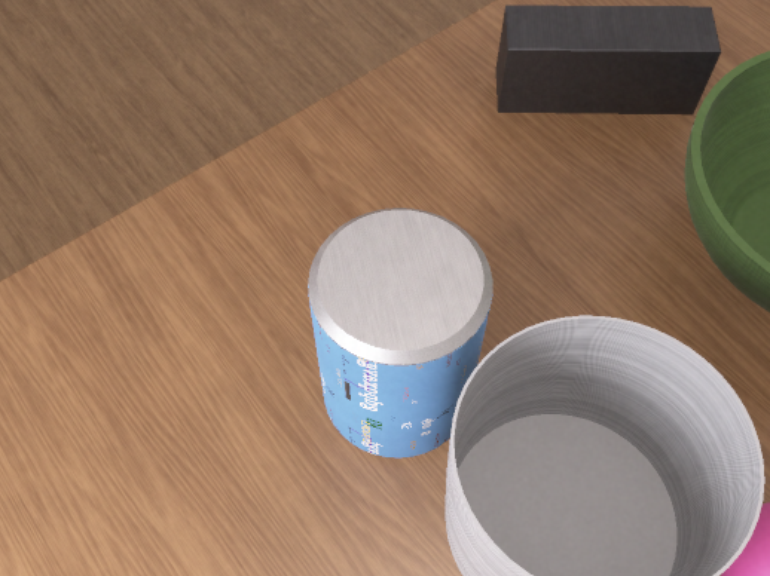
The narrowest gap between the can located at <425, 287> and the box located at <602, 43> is 160 mm.
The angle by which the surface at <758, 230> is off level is 0°.
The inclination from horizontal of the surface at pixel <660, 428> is 87°.
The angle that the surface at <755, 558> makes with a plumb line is 39°.
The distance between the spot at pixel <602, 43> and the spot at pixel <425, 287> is 230 mm.
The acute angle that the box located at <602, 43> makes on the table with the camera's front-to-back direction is 88°.
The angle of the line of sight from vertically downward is 32°.
